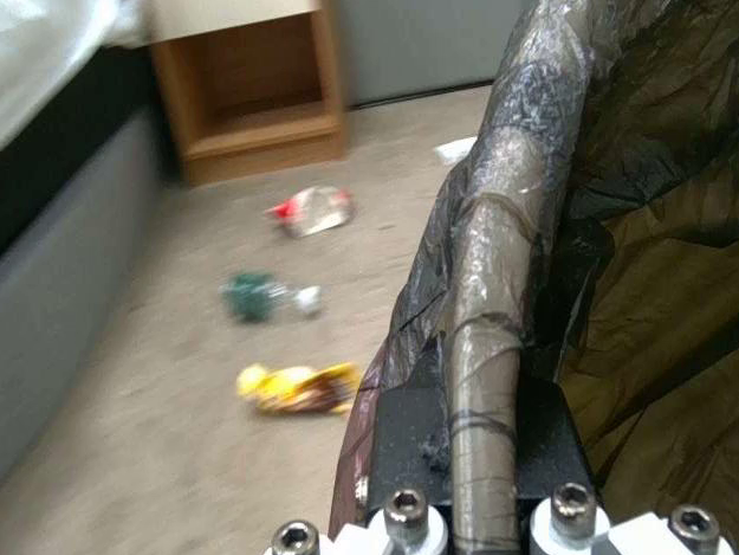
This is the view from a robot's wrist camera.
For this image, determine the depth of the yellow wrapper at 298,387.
Looks like 812 millimetres.
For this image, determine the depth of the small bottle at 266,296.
Looks like 976 millimetres.
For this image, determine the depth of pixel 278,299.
Looks like 987 millimetres.
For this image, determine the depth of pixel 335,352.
Looks like 895 millimetres.
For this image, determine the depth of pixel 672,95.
Looks like 151 millimetres.
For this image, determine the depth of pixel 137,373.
Looks like 941 millimetres.
